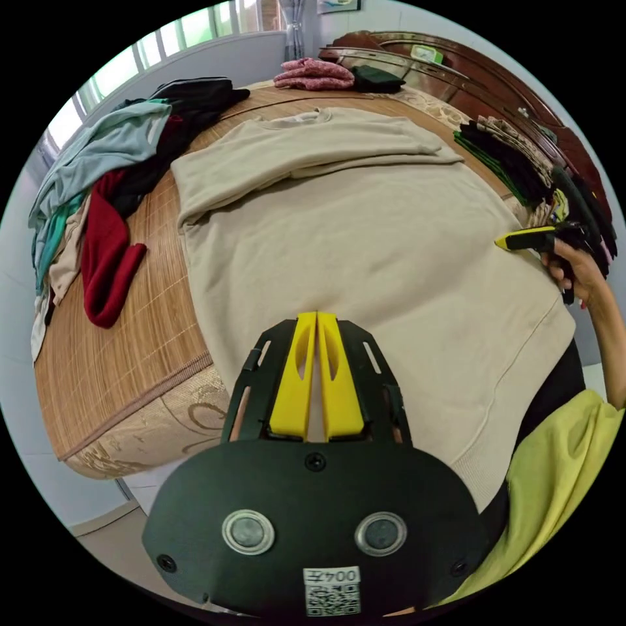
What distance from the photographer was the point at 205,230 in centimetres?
19.3

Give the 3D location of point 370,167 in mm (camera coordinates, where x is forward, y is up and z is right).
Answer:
(224, 239, 86)

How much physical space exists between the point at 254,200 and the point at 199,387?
9.19 inches

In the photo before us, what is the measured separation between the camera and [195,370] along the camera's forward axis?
15.8 centimetres

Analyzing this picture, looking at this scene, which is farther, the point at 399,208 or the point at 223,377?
the point at 399,208

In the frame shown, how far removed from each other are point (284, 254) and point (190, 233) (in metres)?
0.14

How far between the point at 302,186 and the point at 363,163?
0.352 feet

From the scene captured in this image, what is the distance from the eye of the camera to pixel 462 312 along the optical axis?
0.17m

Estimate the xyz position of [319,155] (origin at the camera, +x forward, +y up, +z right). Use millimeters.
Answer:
(187, 218, 6)

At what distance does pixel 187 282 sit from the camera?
7.22 inches

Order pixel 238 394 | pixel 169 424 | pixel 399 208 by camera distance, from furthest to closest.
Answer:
pixel 399 208 → pixel 169 424 → pixel 238 394

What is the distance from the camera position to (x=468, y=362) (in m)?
0.16

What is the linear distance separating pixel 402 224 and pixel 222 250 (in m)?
0.21

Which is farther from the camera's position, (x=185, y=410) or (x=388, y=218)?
(x=388, y=218)

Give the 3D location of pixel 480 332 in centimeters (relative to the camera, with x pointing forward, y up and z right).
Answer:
(16.3, -1.6, 19.3)

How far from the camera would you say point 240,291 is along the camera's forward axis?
0.17 metres

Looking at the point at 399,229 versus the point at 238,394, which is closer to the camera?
the point at 238,394

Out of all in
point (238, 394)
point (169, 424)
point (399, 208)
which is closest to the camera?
point (238, 394)

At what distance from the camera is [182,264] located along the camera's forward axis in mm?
190

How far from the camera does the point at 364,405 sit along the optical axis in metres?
0.07

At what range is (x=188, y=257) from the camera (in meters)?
0.18

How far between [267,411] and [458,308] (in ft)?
0.71

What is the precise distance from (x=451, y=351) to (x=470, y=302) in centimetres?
7.1
